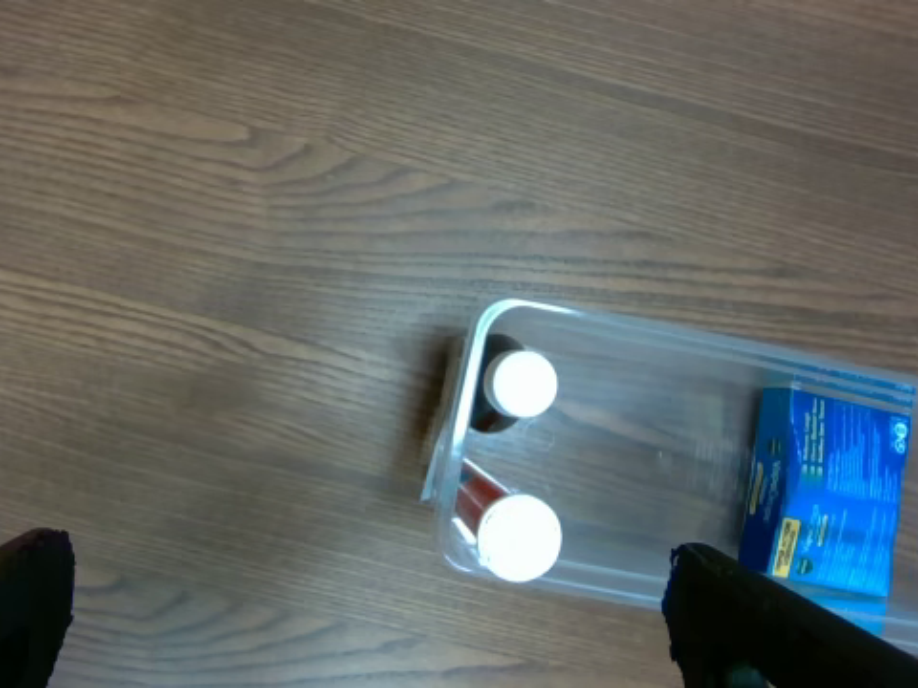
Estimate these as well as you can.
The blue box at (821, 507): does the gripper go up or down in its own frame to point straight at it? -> In the gripper's frame, pointing straight at the blue box at (821, 507) requires the gripper to move down.
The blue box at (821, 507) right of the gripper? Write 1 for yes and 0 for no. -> 1
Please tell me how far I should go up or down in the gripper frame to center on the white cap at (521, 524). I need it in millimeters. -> The gripper's vertical error to the white cap at (521, 524), expressed in its own frame, is 99 mm down.
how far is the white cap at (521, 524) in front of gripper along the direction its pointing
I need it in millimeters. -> Measured along the approach axis, the fingertips are short of the white cap at (521, 524) by 119 mm.
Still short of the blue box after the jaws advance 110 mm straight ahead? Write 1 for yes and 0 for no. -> 1
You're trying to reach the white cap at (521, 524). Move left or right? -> In the photo, the white cap at (521, 524) is found to the right of the gripper.
